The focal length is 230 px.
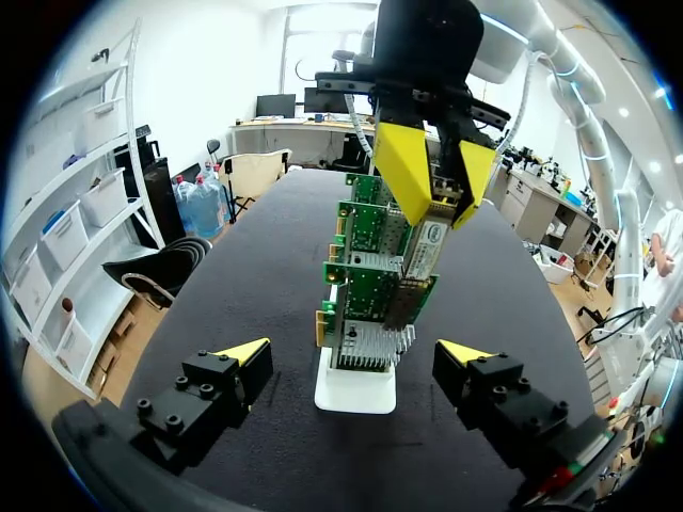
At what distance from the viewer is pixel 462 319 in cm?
28.2

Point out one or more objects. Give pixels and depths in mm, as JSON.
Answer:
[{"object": "slim silver metal optical module", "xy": [425, 248], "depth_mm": 101}]

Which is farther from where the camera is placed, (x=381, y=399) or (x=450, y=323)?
(x=450, y=323)

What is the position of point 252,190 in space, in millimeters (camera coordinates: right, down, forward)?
(-680, -481, 1374)

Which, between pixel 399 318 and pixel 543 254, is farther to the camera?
pixel 543 254

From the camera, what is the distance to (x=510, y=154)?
152.9 centimetres

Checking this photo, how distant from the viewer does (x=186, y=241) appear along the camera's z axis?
70.3 centimetres

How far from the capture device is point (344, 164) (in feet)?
7.68

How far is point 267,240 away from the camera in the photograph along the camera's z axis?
0.37m

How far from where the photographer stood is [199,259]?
64.5 centimetres

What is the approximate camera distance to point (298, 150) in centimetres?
282.3

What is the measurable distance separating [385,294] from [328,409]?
0.14 m

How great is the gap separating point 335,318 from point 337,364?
2.52 inches

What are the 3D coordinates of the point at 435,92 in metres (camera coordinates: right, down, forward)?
(0.058, -0.116, 0.114)

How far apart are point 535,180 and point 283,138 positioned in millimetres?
3145

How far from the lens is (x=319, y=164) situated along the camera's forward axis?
9.592 ft

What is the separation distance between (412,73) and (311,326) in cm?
26.7

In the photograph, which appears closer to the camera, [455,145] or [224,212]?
[455,145]
